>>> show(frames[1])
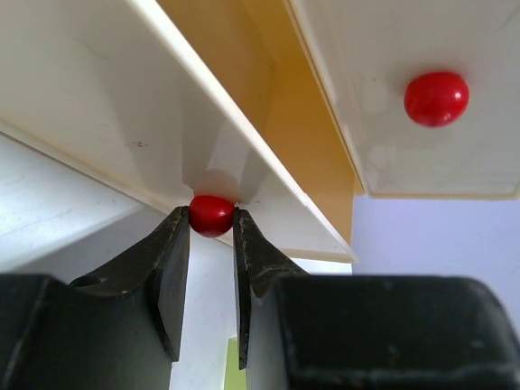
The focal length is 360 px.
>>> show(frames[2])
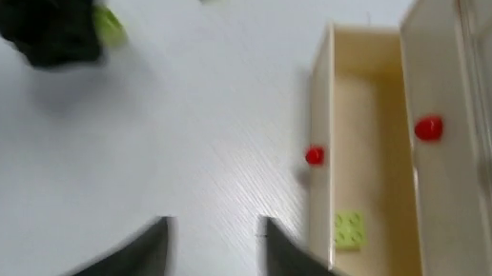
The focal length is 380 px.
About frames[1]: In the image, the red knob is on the right.
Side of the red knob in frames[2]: right.
